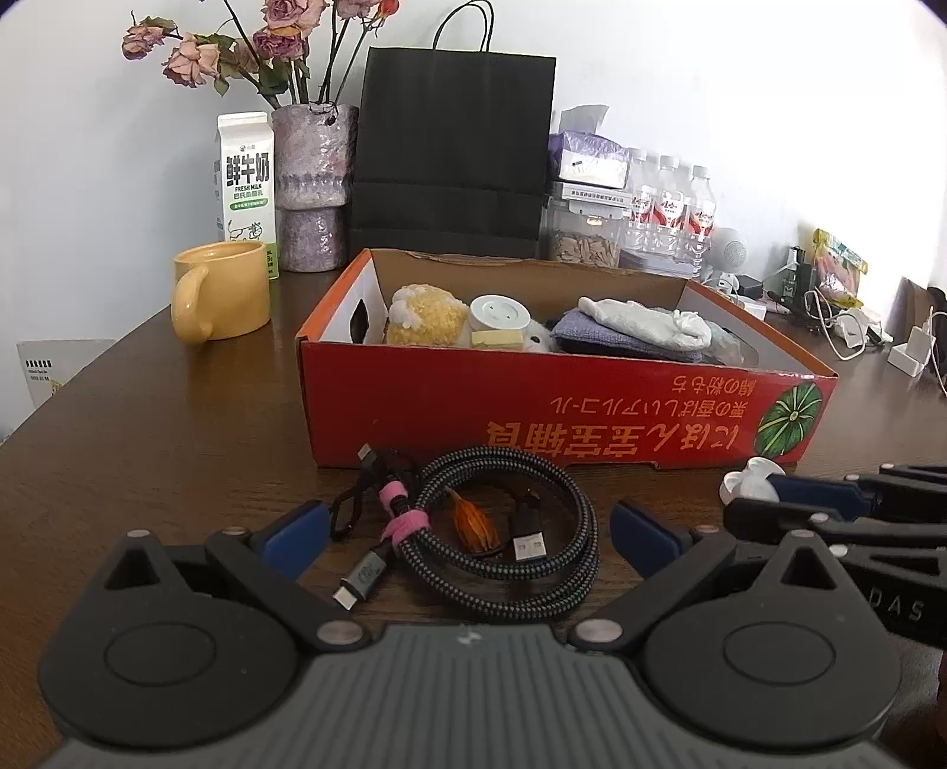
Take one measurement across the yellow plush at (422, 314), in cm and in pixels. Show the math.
Real size ≈ 5.1 cm
Edges: (389, 314), (467, 316)
Apparent size = √((467 - 389)² + (316 - 314)²) = 78 px
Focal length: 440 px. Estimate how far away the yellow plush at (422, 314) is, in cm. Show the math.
Depth = focal length · real size / apparent size = 440 · 5.1 / 78 = 28.8 cm
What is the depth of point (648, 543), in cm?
11.0
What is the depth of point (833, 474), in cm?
24.6
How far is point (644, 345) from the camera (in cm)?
25.4
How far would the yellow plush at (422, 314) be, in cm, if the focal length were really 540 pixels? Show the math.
Depth = focal length · real size / apparent size = 540 · 5.1 / 78 = 35.3 cm
